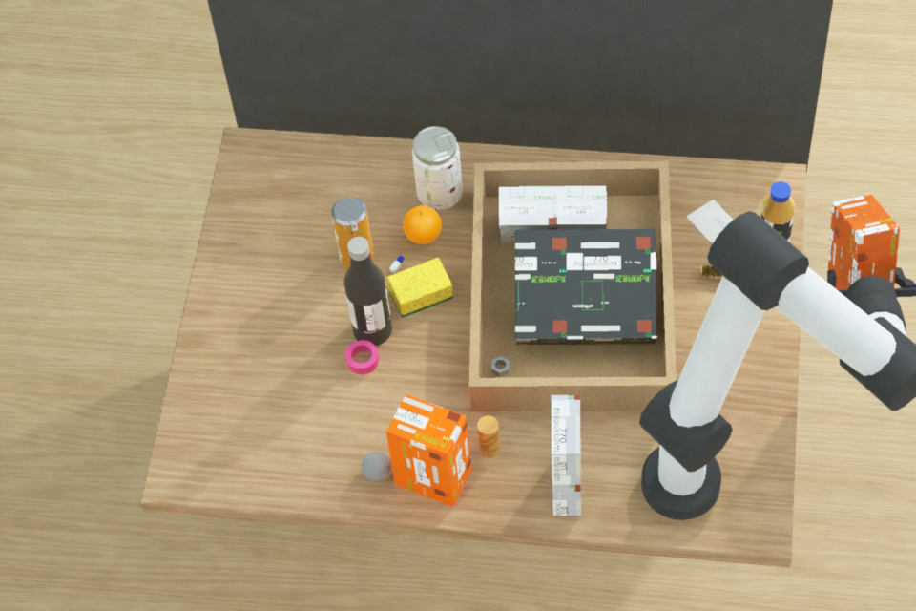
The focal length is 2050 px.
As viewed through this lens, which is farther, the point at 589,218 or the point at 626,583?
the point at 626,583

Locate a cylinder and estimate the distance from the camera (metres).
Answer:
[489, 436], 2.939 metres

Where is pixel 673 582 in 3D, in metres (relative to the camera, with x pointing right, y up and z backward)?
(0.389, -0.502, -3.700)

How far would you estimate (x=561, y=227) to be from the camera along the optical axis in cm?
310.4

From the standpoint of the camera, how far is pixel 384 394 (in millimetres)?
3060

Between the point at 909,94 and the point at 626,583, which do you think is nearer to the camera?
the point at 626,583

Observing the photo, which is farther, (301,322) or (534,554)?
(534,554)

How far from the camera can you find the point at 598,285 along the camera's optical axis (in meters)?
3.031

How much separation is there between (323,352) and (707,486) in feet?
2.033

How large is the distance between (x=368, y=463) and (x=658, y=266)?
0.560 metres

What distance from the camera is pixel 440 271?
3124 millimetres

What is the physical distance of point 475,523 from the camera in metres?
2.938

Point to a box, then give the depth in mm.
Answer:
[566,454], 2780 mm

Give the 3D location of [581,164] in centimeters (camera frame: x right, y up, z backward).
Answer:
(19.2, 21.8, -317.3)

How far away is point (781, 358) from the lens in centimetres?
305.6

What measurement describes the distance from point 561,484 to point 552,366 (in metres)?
0.265

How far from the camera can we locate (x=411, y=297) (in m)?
3.102

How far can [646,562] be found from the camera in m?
3.724

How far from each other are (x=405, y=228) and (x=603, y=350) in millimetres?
366
